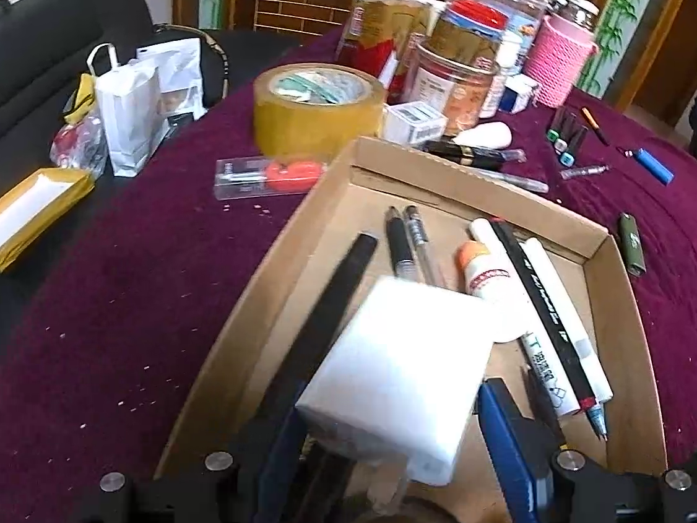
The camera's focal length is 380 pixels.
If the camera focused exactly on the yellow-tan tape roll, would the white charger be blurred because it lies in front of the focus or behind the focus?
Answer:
in front of the focus
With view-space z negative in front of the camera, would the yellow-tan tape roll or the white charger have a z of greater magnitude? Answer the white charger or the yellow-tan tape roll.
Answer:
the yellow-tan tape roll
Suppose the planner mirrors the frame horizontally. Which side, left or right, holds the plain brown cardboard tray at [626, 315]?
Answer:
left
